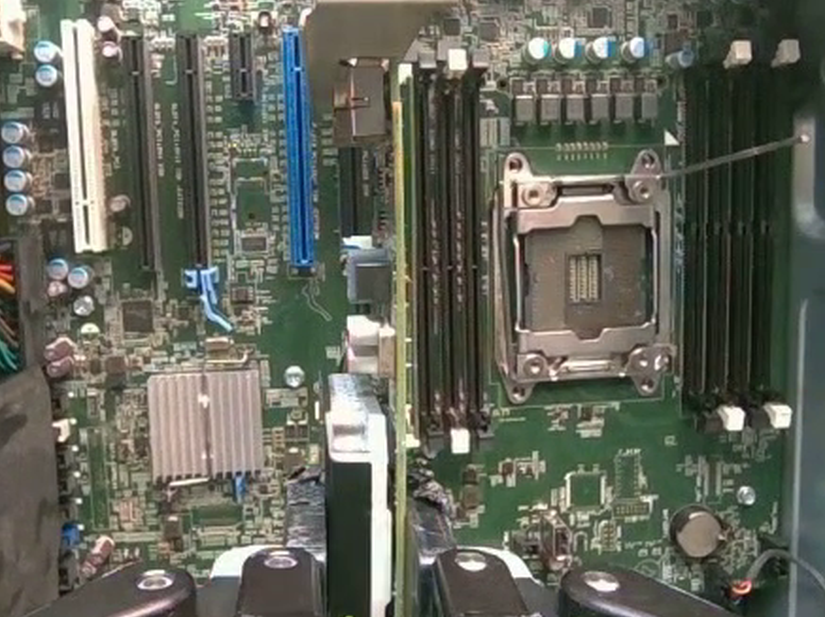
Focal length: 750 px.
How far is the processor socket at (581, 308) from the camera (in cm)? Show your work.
Actual size: about 8.2 cm
Opposite edges: (580, 179), (583, 379)
Apparent size = sqrt((583 - 580)^2 + (379 - 179)^2) = 200 px
Depth = focal length * actual size / apparent size = 750 * 8.2 / 200 = 30.7 cm
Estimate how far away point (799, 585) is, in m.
0.313
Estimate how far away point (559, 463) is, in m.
0.313
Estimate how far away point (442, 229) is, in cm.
29.7
